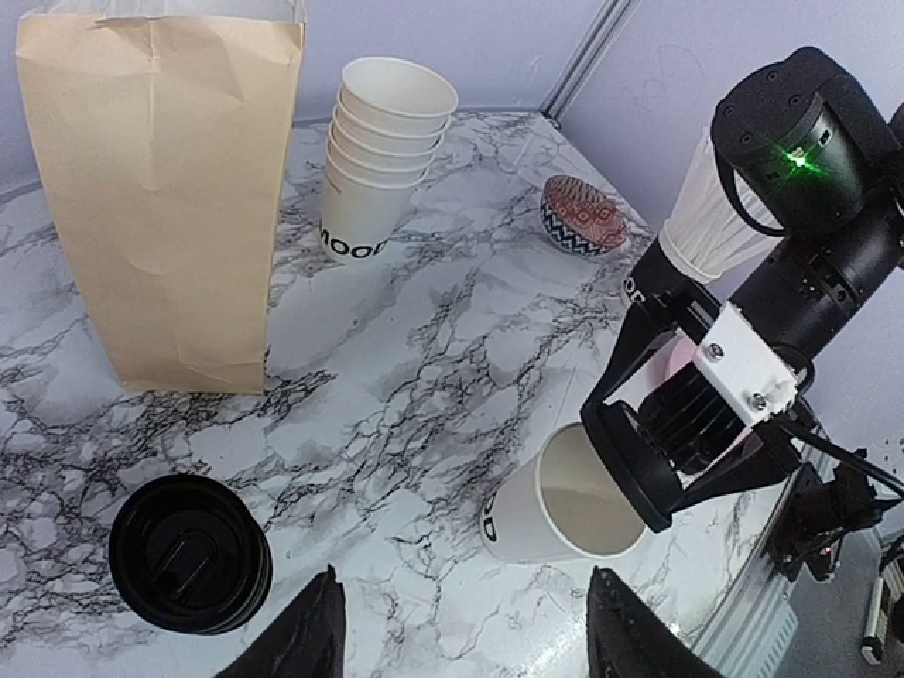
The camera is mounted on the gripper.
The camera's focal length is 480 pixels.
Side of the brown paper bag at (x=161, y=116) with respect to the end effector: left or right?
left
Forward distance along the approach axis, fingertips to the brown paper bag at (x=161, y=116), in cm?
9.8 cm
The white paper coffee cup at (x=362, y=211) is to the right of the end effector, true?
no
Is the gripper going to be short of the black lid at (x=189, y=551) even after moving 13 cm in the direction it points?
no
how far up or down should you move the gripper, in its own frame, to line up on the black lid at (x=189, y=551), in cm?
10.9 cm down
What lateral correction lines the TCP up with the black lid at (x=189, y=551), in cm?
15.3 cm left
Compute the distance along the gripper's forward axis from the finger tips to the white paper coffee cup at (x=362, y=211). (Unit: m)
0.316 m
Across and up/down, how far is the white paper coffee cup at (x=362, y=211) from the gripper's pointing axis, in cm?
8.1 cm left / 3.4 cm up
